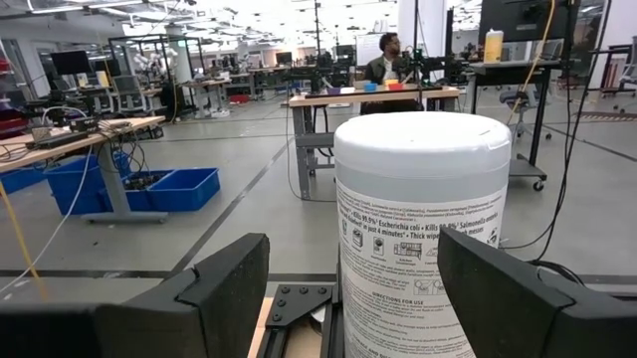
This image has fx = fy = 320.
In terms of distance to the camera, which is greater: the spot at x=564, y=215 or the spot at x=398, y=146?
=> The spot at x=564, y=215, I'd say.
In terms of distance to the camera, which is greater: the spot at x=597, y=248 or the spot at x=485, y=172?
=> The spot at x=597, y=248, I'd say.
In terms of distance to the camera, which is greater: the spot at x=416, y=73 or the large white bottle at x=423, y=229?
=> The spot at x=416, y=73, I'd say.
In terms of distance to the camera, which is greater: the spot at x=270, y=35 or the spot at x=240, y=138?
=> The spot at x=270, y=35, I'd say.
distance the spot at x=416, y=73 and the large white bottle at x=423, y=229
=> Approximately 2.41m.
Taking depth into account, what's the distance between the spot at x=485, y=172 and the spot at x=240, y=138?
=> About 4.32m, straight-line.
